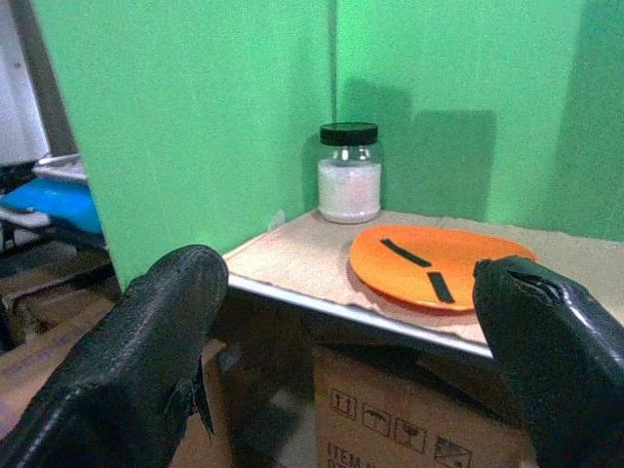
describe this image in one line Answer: A gripper camera view of a tabletop with a jar of white contents and an orange plate holding two dark strips, in front of green panels.
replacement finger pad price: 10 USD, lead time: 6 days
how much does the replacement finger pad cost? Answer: The replacement finger pad costs 10 USD.
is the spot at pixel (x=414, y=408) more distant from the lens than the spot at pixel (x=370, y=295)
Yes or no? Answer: Yes.
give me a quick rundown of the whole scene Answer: Two dark gripper fingers reach in from the bottom corners toward a table backed by green panels. A clear jar with a black lid and an orange plate with two dark strips sit on the table. A printed cardboard box is underneath, and some blue items are off to the left.
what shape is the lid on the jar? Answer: Round and flat
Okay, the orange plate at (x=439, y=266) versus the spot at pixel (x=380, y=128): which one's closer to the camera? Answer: The orange plate at (x=439, y=266) is in front.
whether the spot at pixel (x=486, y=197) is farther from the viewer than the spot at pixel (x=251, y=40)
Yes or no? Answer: Yes.
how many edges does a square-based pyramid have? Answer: A square-based pyramid has 8 edges.
